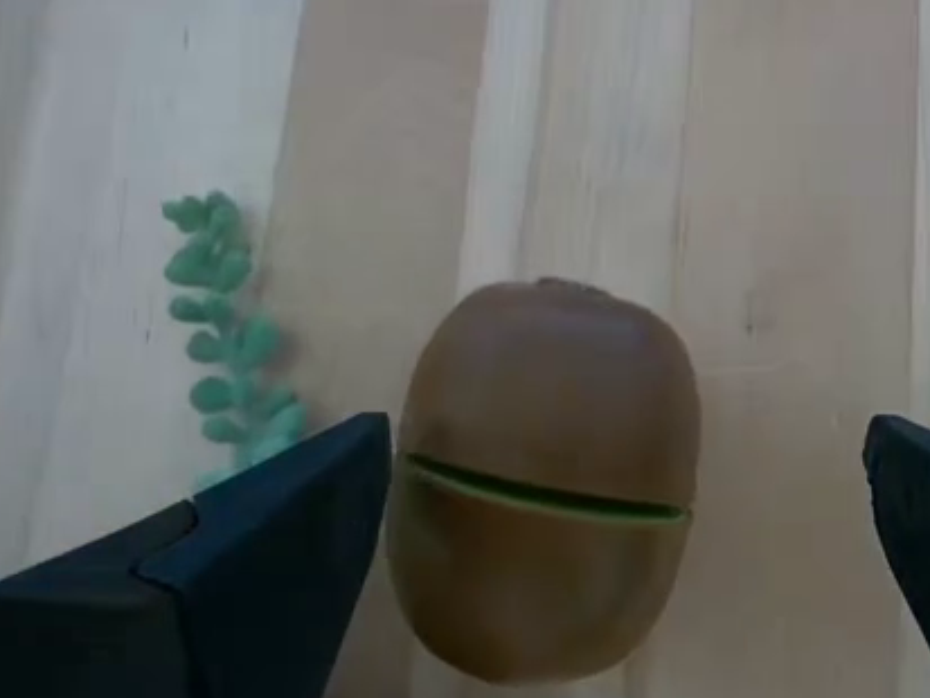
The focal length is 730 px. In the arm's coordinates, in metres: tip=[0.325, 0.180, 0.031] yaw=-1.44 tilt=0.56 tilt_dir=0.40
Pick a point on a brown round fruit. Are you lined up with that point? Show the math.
Brown round fruit: at (541, 480)
Spot straight below the gripper: (632, 446)
Gap right in the image ~ -0.013 m
Gap up in the image ~ -0.004 m
Image right, in the arm's axes = (cos(yaw), sin(yaw)) = (cos(-1.44), sin(-1.44)) = (0.130, -0.991)
Image up, in the arm's axes = (-sin(yaw), cos(yaw)) = (0.991, 0.130)
Move = gap right * image right + gap up * image up = -0.013 * (0.130, -0.991) + (-0.004) * (0.991, 0.130) = (-0.006, 0.012) m
Goal = tip + move = (0.325, 0.180) + (-0.006, 0.012) = (0.319, 0.192) m
Distance to move = sqrt((-0.006)**2 + 0.012**2) = 0.013 m
Lined up (within 0.02 m)? 0.013 < 0.02, so yes
